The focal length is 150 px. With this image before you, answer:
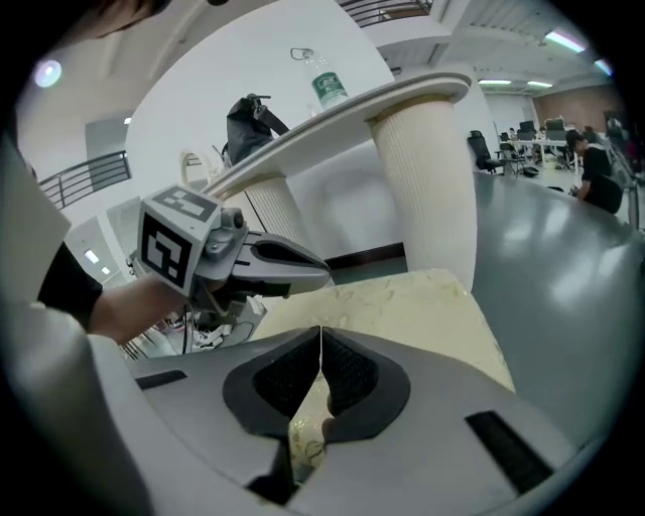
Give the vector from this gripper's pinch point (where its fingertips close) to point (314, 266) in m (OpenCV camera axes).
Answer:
(-0.004, -0.037, 0.077)

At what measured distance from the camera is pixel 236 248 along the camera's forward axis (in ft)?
0.499

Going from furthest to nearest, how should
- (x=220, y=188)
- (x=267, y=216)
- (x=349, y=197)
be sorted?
(x=349, y=197) > (x=267, y=216) > (x=220, y=188)

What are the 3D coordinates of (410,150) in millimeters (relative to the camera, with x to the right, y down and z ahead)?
(238, -282, 336)

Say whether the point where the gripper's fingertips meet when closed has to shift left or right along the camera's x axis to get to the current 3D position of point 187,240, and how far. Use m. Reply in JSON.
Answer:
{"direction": "left", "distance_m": 0.093}

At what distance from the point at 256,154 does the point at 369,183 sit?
0.660 metres

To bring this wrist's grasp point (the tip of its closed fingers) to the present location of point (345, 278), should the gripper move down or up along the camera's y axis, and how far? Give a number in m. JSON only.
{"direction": "down", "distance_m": 0.129}

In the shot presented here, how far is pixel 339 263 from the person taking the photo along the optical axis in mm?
1189

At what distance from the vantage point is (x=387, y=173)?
0.463m

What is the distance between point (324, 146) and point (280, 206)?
0.278 metres

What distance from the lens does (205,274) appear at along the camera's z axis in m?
0.111

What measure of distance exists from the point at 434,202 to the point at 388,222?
55.2 centimetres

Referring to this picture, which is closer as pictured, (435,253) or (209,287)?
(209,287)

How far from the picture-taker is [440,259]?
0.451 m

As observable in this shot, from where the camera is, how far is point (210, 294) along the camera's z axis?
125mm

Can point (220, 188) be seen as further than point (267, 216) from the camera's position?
No

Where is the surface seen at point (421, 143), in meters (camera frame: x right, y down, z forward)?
(0.258, -0.290, 0.307)

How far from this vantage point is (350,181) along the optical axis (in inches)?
33.43

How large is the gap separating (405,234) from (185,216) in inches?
24.04

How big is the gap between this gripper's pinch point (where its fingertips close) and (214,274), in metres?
0.096

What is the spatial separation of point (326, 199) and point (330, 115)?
652 mm

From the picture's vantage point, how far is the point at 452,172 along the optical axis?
1.018ft

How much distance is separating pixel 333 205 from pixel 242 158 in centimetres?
62.1

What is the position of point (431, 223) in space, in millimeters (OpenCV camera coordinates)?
(334, -94, 409)

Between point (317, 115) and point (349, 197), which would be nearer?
point (317, 115)

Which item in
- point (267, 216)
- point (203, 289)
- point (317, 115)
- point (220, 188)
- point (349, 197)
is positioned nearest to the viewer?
point (203, 289)

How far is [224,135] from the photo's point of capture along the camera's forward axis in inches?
35.15
